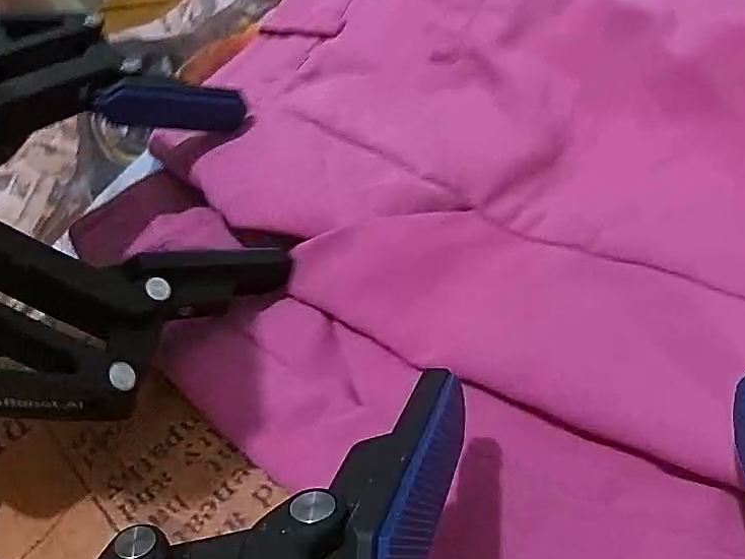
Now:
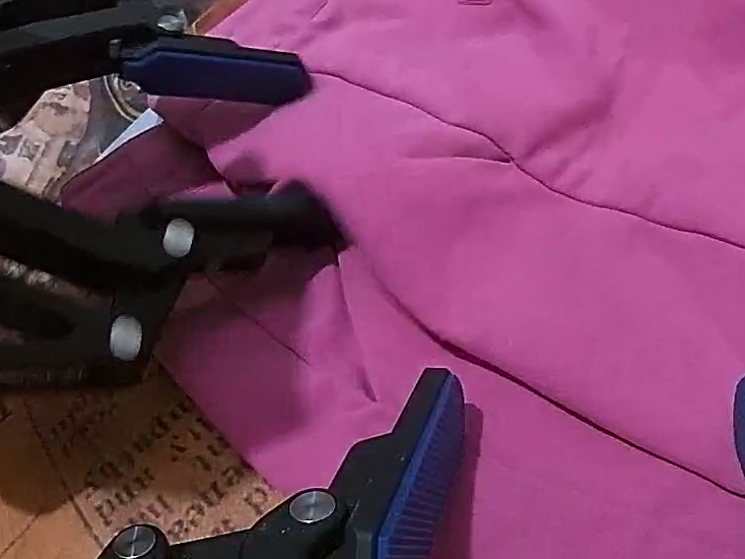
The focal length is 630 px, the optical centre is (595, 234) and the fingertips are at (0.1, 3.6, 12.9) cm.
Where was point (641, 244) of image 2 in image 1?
[587, 275]
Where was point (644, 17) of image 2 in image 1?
[592, 74]
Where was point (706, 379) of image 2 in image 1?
[652, 389]
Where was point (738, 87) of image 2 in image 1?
[677, 136]
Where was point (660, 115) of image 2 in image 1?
[606, 162]
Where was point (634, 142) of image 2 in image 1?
[583, 187]
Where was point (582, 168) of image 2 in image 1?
[535, 211]
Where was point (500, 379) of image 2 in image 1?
[478, 392]
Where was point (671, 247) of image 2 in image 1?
[614, 277]
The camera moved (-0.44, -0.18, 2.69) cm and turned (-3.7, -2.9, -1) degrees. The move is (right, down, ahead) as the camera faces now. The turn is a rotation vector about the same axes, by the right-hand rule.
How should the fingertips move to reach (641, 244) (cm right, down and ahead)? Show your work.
In image 1: (587, 275)
Lens distortion: small
With the camera's turn undone = (587, 275) rotated by (3.7, 2.9, 1) degrees = (619, 234)
Shift in x = 619 − 641 = -22 px
Pixels from centre = 619 − 595 = 24 px
Depth = (focal length × move right − pixels from centre × move ahead) / shift = (630 × (-0.44) − 24 × 2.69) / (-22) = (-277.2 − 64.56) / (-22) = -341.76 / (-22) = 15.5 cm
Right of the camera = (x − centre x) × depth / focal length = (641 − 595) × 15.5 / 630 = 1.1 cm
Down from the camera = (y − centre y) × depth / focal length = (244 − 234) × 15.5 / 630 = 0.2 cm
From the fingertips = (right, down, depth) − fingertips = (1.1, 0.2, 15.5) − (0.1, 3.6, 12.9) = (1.0, -3.4, 2.6) cm
If I closed now, would that point be between the fingertips? no
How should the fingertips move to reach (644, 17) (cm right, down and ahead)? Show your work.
In image 1: (592, 74)
Lens distortion: too large to triangulate
Estimated depth ≈ 19.3 cm
Right of the camera ≈ 1.5 cm
Down from the camera ≈ -6.9 cm
From the fingertips = (right, down, depth) − fingertips = (1.5, -6.9, 19.3) − (0.1, 3.6, 12.9) = (1.4, -10.5, 6.4) cm
If I closed now, would that point be between the fingertips? no
